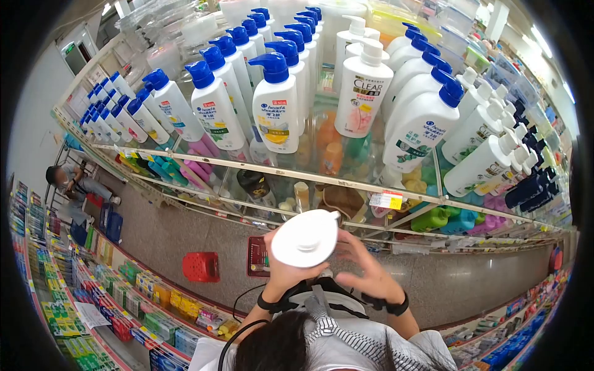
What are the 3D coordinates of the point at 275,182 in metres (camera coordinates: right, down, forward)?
(-0.154, -0.005, 1.508)

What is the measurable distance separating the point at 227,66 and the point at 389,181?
52.5 cm

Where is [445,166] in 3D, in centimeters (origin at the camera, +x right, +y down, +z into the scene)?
(38.8, -4.3, 37.5)

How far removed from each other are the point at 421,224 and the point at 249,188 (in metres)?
0.639

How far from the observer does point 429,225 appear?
53.9cm

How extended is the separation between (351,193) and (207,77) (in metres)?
0.585

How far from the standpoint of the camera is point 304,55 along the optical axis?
0.283 m

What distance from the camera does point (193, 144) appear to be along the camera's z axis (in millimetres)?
679

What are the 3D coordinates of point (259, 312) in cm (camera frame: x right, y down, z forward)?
(-7.2, 25.5, 30.6)

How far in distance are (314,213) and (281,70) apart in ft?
0.660

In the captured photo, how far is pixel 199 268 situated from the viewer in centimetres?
114.8

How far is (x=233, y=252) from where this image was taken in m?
1.378

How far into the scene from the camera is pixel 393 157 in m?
0.343

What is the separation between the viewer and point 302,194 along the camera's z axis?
594 mm

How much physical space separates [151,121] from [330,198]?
0.639 m

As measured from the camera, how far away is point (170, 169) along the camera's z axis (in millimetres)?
662

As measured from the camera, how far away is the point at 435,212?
1.647 ft
